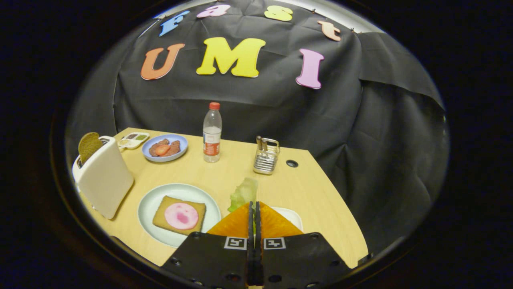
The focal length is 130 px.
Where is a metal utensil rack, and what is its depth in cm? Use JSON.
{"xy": [266, 157], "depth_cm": 44.9}
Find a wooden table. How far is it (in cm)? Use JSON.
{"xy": [321, 201], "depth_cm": 35.5}
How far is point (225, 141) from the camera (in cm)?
66.3
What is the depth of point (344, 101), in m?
0.661
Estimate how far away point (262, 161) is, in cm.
45.6
